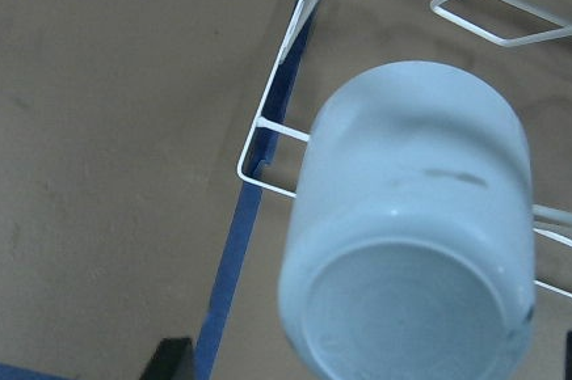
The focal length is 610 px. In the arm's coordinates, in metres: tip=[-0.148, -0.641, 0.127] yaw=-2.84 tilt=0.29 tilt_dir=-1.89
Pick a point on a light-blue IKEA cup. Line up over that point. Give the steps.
Light-blue IKEA cup: pixel (413, 248)
Where the gripper would land: (375, 347)
Offset right in the image ~ -0.001 m
Offset up in the image ~ 0.028 m
Image right, in the arm's axes = (cos(yaw), sin(yaw)) = (cos(-2.84), sin(-2.84)) = (-0.955, -0.297)
Image up, in the arm's axes = (-sin(yaw), cos(yaw)) = (0.297, -0.955)
Move = offset right * image right + offset up * image up = -0.001 * (-0.955, -0.297) + 0.028 * (0.297, -0.955) = (0.009, -0.026) m
Goal = tip + move = (-0.148, -0.641) + (0.009, -0.026) = (-0.139, -0.667) m
Distance to move = sqrt(0.009**2 + (-0.026)**2) = 0.028 m
Lined up before the move (within 0.02 m)? 0.028 >= 0.02, so no
